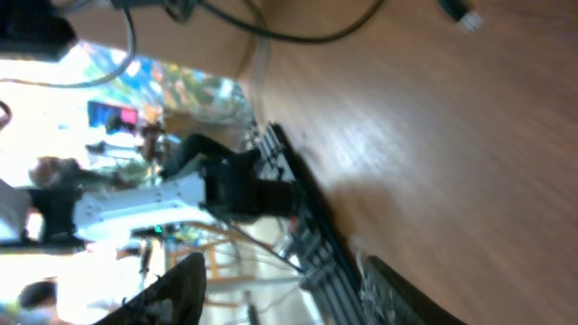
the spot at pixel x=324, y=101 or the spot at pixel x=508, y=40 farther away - The spot at pixel x=324, y=101.
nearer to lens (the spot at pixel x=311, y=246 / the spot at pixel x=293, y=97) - The spot at pixel x=311, y=246.
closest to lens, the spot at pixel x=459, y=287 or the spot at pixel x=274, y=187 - The spot at pixel x=459, y=287.
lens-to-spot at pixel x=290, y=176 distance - 51 cm.
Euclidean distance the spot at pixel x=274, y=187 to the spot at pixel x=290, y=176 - 7 cm.
